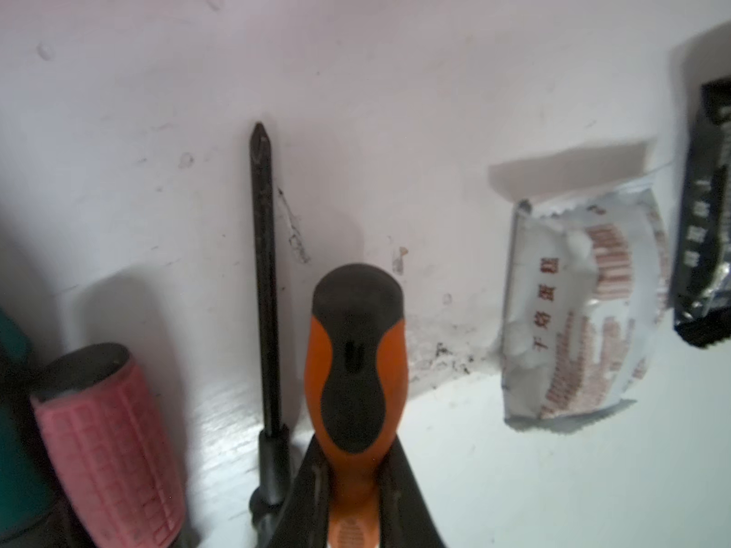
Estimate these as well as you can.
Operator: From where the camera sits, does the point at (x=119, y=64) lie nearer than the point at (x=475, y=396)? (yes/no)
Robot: Yes.
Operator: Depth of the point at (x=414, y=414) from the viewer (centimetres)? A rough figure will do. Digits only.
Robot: 11
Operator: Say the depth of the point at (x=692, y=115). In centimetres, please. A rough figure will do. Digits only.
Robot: 10
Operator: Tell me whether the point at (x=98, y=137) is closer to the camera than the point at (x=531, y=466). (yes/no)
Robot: Yes.
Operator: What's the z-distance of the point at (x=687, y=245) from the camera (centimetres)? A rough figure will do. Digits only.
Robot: 11
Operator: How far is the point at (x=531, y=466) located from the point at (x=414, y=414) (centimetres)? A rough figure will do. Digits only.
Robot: 6
